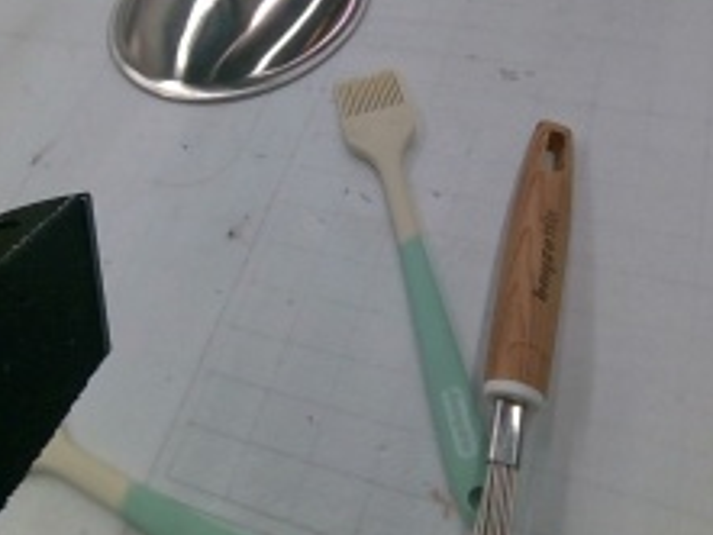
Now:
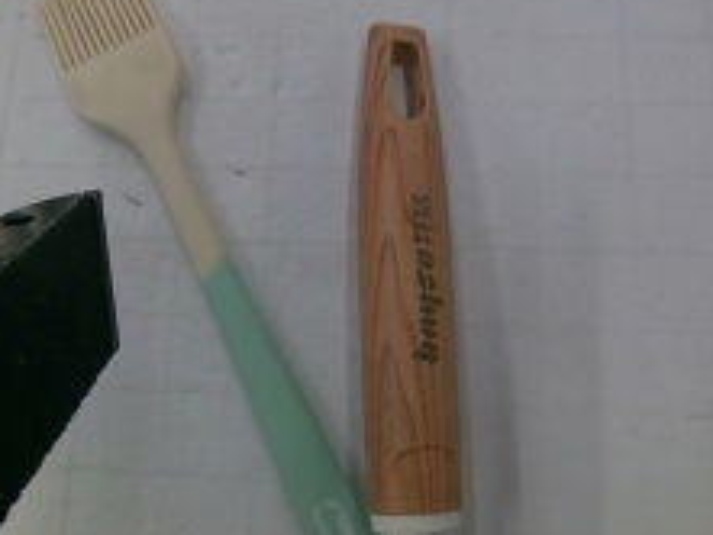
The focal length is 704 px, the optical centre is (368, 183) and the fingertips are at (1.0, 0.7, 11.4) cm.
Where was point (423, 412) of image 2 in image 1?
[531, 325]
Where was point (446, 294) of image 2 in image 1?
[559, 273]
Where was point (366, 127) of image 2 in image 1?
[523, 176]
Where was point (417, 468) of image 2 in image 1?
[521, 355]
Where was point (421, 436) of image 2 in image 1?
[527, 337]
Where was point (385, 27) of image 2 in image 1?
[548, 122]
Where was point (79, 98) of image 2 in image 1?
[350, 133]
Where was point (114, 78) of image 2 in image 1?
[373, 126]
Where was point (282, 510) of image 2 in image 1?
[419, 394]
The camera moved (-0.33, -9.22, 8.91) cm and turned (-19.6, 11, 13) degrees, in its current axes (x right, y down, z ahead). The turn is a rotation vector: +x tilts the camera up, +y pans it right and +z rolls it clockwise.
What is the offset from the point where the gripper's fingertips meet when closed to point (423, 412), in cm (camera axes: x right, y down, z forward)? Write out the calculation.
Same point in image 1: (531, 325)
Lens distortion: small
Without the rotation = (531, 325) rotated by (19.6, -11, -13) degrees = (392, 58)
Disparity in y = 58 - 412 = -354 px
Pixels from centre = 58 - 183 = -125 px
Depth = (focal length * move down - pixels from centre * move ahead) / disparity = (704 * (-9.22) - (-125) * 8.91) / (-354) = (-6490.88 - (-1113.75)) / (-354) = -5377.13 / (-354) = 15.2 cm
Right of the camera = (x - centre x) * depth / focal length = (423 - 368) * 15.2 / 704 = 1.2 cm
Down from the camera = (y - centre y) * depth / focal length = (412 - 183) * 15.2 / 704 = 4.9 cm
Offset = (right, down, depth) - fingertips = (1.2, 4.9, 15.2) - (1.0, 0.7, 11.4) = (0.2, 4.2, 3.8) cm
Between the fingers? no
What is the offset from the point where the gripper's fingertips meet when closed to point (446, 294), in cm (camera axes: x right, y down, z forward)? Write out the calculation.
Same point in image 1: (559, 273)
Lens distortion: small
Without the rotation = (559, 273) rotated by (19.6, -11, -13) degrees = (410, 2)
Disparity in y = 2 - 294 = -292 px
Pixels from centre = 2 - 183 = -181 px
Depth = (focal length * move down - pixels from centre * move ahead) / disparity = (704 * (-9.22) - (-181) * 8.91) / (-292) = (-6490.88 - (-1612.71)) / (-292) = -4878.17 / (-292) = 16.7 cm
Right of the camera = (x - centre x) * depth / focal length = (446 - 368) * 16.7 / 704 = 1.9 cm
Down from the camera = (y - centre y) * depth / focal length = (294 - 183) * 16.7 / 704 = 2.6 cm
Offset = (right, down, depth) - fingertips = (1.9, 2.6, 16.7) - (1.0, 0.7, 11.4) = (0.9, 1.9, 5.3) cm
Between the fingers? no
